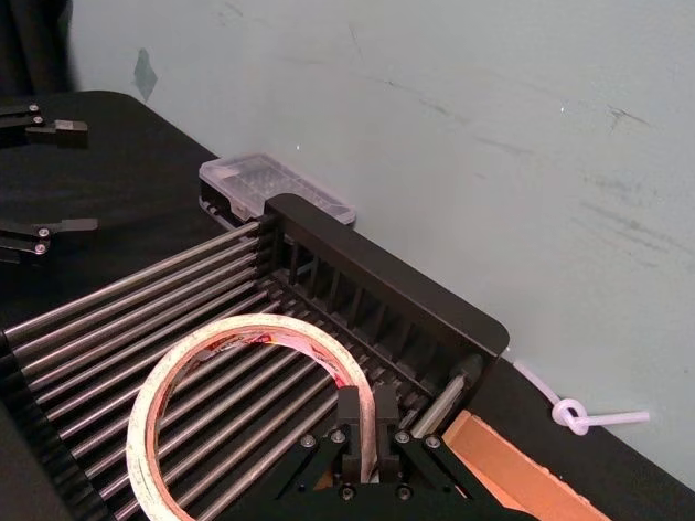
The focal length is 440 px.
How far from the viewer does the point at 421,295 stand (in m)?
0.297

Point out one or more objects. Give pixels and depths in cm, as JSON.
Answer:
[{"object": "roll", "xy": [239, 392], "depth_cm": 29.8}, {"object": "black box", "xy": [382, 280], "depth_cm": 30.3}, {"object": "brown box", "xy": [514, 479], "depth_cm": 27.8}]

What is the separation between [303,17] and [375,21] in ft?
0.291

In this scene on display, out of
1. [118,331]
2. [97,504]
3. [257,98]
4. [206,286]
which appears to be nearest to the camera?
[97,504]

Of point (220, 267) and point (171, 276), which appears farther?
point (220, 267)

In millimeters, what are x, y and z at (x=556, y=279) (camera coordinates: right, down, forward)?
(159, 15, 327)

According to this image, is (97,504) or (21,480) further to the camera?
(97,504)

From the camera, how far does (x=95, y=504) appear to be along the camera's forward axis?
0.230 m

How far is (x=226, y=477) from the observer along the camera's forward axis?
0.263m

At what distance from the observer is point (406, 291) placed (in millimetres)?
297

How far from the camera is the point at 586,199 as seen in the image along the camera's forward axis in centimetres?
29.3

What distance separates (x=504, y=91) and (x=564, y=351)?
20.7cm

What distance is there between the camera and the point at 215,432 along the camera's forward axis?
0.923 ft

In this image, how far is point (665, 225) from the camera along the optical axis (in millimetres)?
266

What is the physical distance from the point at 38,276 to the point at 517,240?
0.398 meters

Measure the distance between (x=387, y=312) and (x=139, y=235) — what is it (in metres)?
0.263

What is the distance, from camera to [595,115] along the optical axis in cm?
27.1

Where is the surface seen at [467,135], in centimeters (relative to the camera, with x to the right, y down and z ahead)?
(9.3, -9.7, 33.6)
